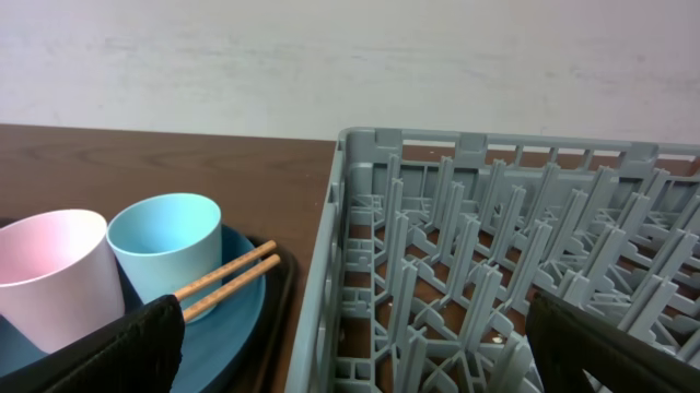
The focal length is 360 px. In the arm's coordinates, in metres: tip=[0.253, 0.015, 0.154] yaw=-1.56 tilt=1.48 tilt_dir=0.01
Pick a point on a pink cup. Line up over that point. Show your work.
Pink cup: at (61, 300)
Spot straight below the gripper: below the image
Gap right in the image ~ -0.180 m
Gap up in the image ~ 0.092 m
Image right, in the arm's axes = (cos(yaw), sin(yaw)) = (cos(-1.56), sin(-1.56)) = (0.011, -1.000)
Image up, in the arm's axes = (-sin(yaw), cos(yaw)) = (1.000, 0.011)
Move = gap right * image right + gap up * image up = -0.180 * (0.011, -1.000) + 0.092 * (1.000, 0.011) = (0.090, 0.181) m
Target = tip + move = (0.253, 0.015) + (0.090, 0.181) = (0.343, 0.196) m
Length of the move = sqrt(0.090**2 + 0.181**2) = 0.202 m
Lined up to begin with (within 0.02 m)? 0.202 >= 0.02, so no
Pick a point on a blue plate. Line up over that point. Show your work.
Blue plate: at (217, 334)
Spot straight below the gripper: below the image
Gap right in the image ~ -0.101 m
Gap up in the image ~ 0.118 m
Image right, in the arm's axes = (cos(yaw), sin(yaw)) = (cos(-1.56), sin(-1.56)) = (0.011, -1.000)
Image up, in the arm's axes = (-sin(yaw), cos(yaw)) = (1.000, 0.011)
Move = gap right * image right + gap up * image up = -0.101 * (0.011, -1.000) + 0.118 * (1.000, 0.011) = (0.117, 0.102) m
Target = tip + move = (0.253, 0.015) + (0.117, 0.102) = (0.370, 0.117) m
Length of the move = sqrt(0.117**2 + 0.102**2) = 0.155 m
Lined up to begin with (within 0.02 m)? 0.155 >= 0.02, so no
